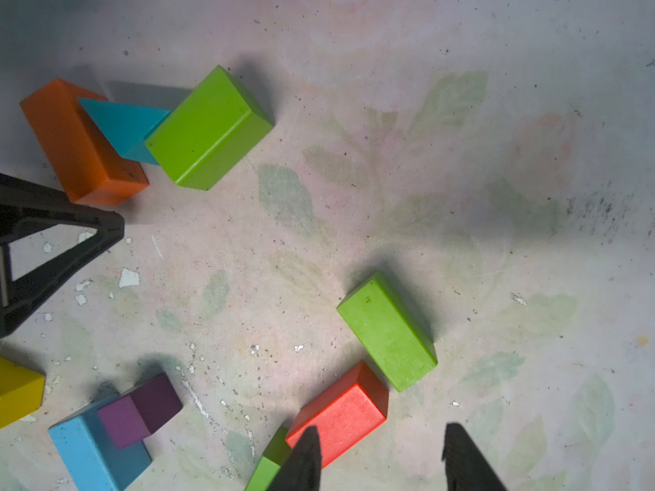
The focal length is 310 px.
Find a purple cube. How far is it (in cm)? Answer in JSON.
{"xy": [142, 408], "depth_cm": 20.0}
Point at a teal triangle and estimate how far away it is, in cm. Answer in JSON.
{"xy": [127, 124], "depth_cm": 17.5}
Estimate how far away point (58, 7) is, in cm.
20.0
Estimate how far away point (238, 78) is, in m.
0.196
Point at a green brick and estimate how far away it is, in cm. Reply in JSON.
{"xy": [218, 124], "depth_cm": 17.1}
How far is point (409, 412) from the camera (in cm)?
21.6
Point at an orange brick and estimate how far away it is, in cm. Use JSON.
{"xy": [100, 179], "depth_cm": 18.0}
